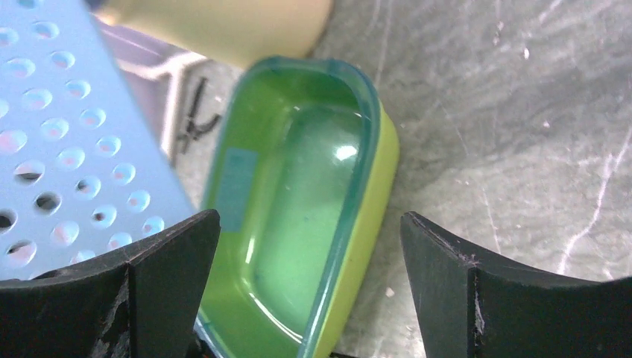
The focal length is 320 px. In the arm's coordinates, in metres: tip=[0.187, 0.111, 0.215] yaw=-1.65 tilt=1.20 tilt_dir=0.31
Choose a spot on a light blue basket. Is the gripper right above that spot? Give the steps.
Light blue basket: pixel (93, 195)
Going straight down, the gripper lands at: (475, 225)
Offset right in the image ≈ -0.071 m
Offset up in the image ≈ 0.010 m
Image right, in the arm's axes = (cos(yaw), sin(yaw)) = (cos(-1.65), sin(-1.65)) = (-0.079, -0.997)
Image up, in the arm's axes = (-sin(yaw), cos(yaw)) = (0.997, -0.079)
Move = offset right × image right + offset up × image up = -0.071 × (-0.079, -0.997) + 0.010 × (0.997, -0.079) = (0.016, 0.070) m
Target = tip + move = (0.187, 0.111) + (0.016, 0.070) = (0.203, 0.181) m
Distance to move = √(0.016² + 0.070²) = 0.072 m
Lined up (within 0.02 m)? 0.072 ≥ 0.02, so no
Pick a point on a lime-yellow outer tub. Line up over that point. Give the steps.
Lime-yellow outer tub: pixel (301, 177)
Going straight down, the gripper lands at: (475, 225)
Offset right in the image ≈ -0.228 m
Offset up in the image ≈ 0.071 m
Image right, in the arm's axes = (cos(yaw), sin(yaw)) = (cos(-1.65), sin(-1.65)) = (-0.079, -0.997)
Image up, in the arm's axes = (-sin(yaw), cos(yaw)) = (0.997, -0.079)
Move = offset right × image right + offset up × image up = -0.228 × (-0.079, -0.997) + 0.071 × (0.997, -0.079) = (0.089, 0.222) m
Target = tip + move = (0.187, 0.111) + (0.089, 0.222) = (0.276, 0.333) m
Distance to move = √(0.089² + 0.222²) = 0.239 m
Lined up to begin with (within 0.02 m)? 0.239 ≥ 0.02, so no
